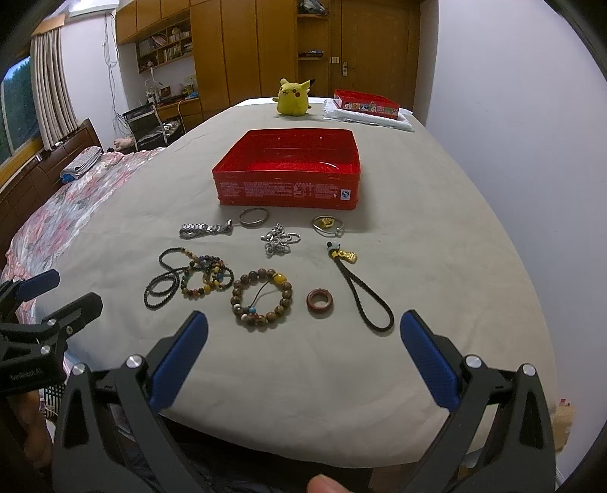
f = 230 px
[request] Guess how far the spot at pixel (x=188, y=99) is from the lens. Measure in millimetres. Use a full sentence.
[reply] The spot at pixel (x=188, y=99) lies at roughly 2045 mm from the camera.
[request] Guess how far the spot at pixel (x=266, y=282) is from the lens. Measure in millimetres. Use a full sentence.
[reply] The spot at pixel (x=266, y=282) lies at roughly 280 mm from the camera.
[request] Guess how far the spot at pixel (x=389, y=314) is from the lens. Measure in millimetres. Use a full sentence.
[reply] The spot at pixel (x=389, y=314) lies at roughly 243 mm from the camera.
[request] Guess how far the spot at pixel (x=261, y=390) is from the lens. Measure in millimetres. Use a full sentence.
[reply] The spot at pixel (x=261, y=390) lies at roughly 190 mm from the camera.
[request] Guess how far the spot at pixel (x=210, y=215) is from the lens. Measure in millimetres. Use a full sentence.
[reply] The spot at pixel (x=210, y=215) lies at roughly 381 mm from the camera.
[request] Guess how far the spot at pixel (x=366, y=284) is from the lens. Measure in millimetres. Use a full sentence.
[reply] The spot at pixel (x=366, y=284) lies at roughly 276 mm from the camera.
